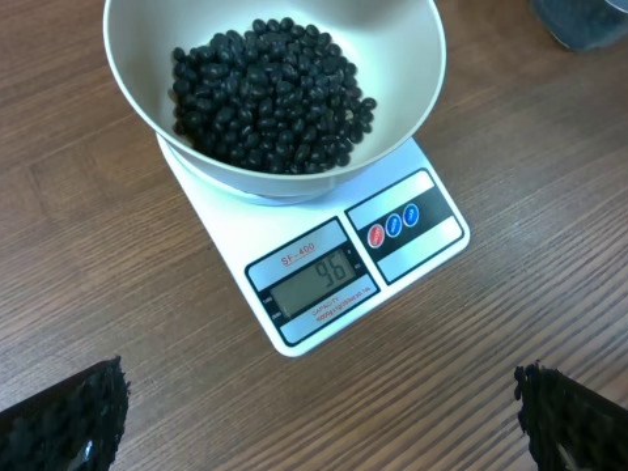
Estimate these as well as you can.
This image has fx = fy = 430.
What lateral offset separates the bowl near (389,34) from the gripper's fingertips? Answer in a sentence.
To line the gripper up with the bowl, it needs to move 1.3 inches right.
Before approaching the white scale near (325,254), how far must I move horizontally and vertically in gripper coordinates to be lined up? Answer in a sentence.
To line the gripper up with the white scale near (325,254) in its own frame, it should move 0.2 inches left and 2.2 inches down.
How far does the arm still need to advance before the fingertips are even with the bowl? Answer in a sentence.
The fingertips would draw level with the bowl after a forward move of 8.5 inches.
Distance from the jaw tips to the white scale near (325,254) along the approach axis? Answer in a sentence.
Ignoring sideways offset, the white scale is ahead of the fingertips along the tool axis by 6.4 inches.
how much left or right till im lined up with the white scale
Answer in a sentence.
Seen from the wrist camera, the white scale is offset from the fingertips by 0.2 inches left.
